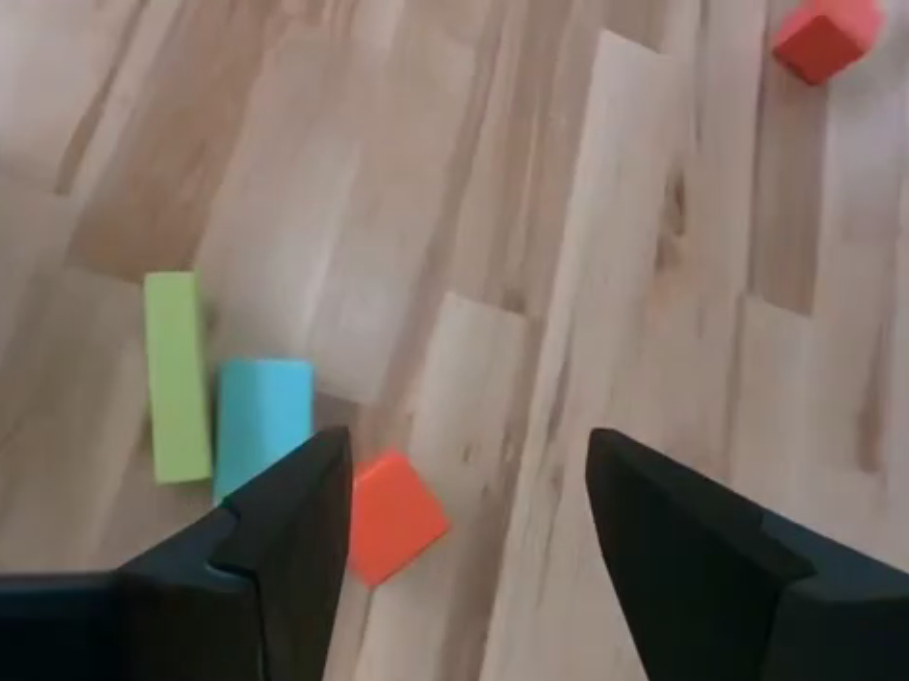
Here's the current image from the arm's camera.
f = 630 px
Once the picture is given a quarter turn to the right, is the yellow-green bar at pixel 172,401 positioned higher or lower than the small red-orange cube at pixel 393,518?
Higher.
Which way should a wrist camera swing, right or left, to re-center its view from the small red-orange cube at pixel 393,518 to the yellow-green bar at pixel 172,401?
Left.
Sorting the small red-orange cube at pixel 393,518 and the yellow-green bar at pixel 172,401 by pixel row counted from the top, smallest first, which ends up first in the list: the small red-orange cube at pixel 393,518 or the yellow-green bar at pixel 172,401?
The yellow-green bar.
